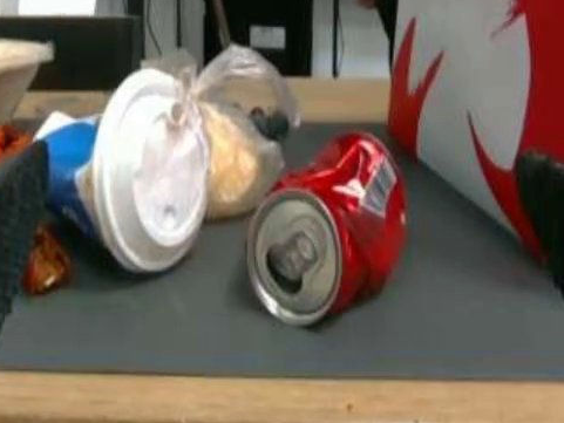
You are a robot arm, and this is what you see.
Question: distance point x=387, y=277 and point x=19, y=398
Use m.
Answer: Approx. 0.19 meters.

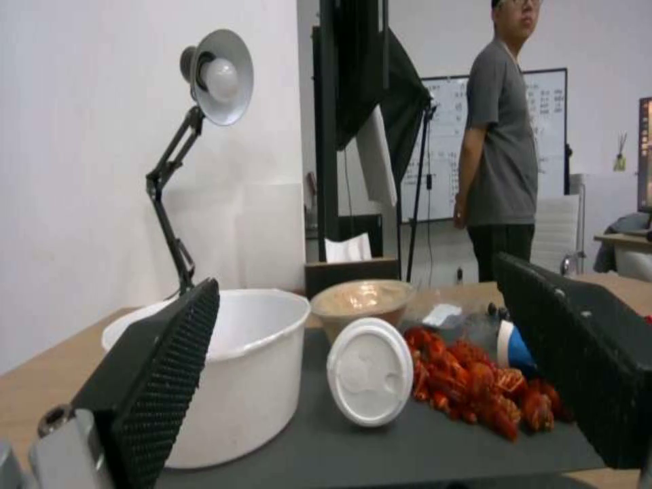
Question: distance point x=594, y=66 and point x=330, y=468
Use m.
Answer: Approx. 3.52 meters.

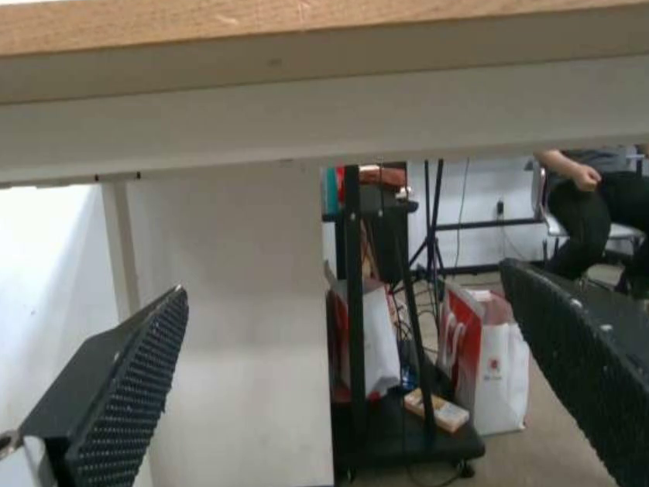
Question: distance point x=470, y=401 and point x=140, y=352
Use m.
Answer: Approx. 1.25 meters.

